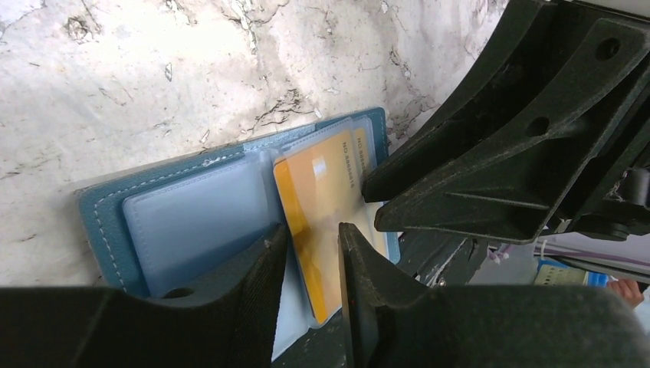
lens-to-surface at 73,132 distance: 0.09 m
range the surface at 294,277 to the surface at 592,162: 0.15 m
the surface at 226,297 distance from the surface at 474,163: 0.12 m
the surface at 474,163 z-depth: 0.14 m
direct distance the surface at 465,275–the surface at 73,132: 0.37 m
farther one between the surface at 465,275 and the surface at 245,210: the surface at 465,275
